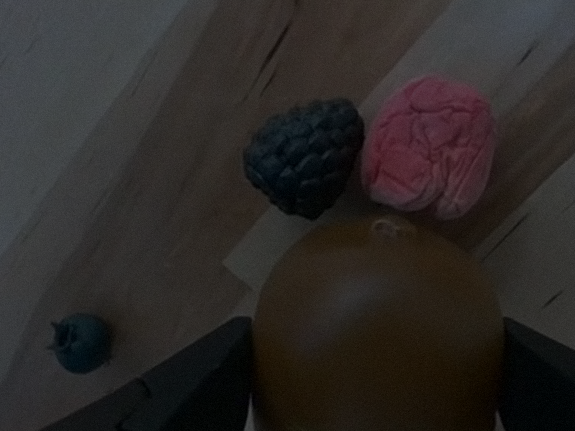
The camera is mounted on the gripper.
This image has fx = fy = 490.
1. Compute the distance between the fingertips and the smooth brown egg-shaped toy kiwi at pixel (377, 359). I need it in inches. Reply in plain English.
That's about 0.8in.
